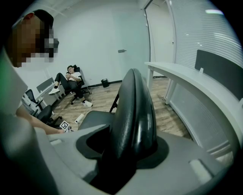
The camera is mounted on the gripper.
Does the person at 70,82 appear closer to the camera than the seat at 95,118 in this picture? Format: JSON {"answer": false}
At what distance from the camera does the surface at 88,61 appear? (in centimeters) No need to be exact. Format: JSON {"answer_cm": 150}
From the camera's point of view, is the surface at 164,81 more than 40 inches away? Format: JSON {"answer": true}
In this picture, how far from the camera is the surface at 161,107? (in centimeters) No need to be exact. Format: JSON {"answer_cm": 95}
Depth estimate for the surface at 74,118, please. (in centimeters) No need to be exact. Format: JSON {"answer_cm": 100}
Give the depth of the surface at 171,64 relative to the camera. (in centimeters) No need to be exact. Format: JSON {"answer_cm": 48}
